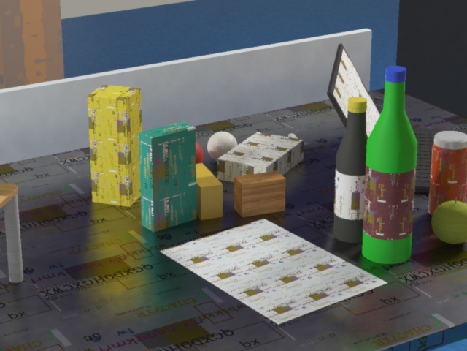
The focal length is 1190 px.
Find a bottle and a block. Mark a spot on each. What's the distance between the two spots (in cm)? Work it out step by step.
Bottle: pixel (390, 178), depth ≈ 178.5 cm
Block: pixel (259, 194), depth ≈ 199.9 cm
Gap across the image ≈ 19.3 cm
Depth gap = 199.9 - 178.5 = 21.4 cm
Total distance = √(gap across the image² + depth gap²) = √(19.3² + 21.4²) = 28.8 cm
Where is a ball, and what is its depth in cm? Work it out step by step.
Location: (220, 144)
Edges: (208, 152), (231, 135)
Span in pixels = √((231 - 208)² + (152 - 135)²) = 29 px
Actual span ≈ 5.3 cm
Depth = focal length × actual span / span in pixels = 1190 × 5.3 / 29 = 217.5 cm
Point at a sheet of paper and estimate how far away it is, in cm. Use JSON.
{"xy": [273, 270], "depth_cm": 181.7}
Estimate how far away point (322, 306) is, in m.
1.709
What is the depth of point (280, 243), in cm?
190.5
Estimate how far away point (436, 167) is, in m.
1.960
